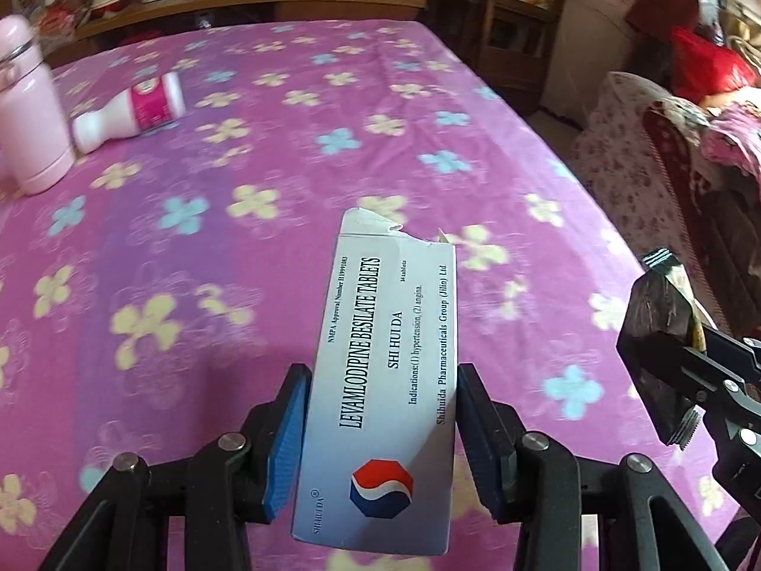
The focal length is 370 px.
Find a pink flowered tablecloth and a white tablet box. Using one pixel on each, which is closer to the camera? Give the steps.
Pink flowered tablecloth: at (202, 324), depth: about 18.0 cm
White tablet box: at (389, 365), depth: about 11.0 cm
Comparison: 11.0 < 18.0
Closer: white tablet box
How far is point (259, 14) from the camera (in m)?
1.06
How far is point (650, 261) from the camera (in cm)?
12.2
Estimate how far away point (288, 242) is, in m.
0.22
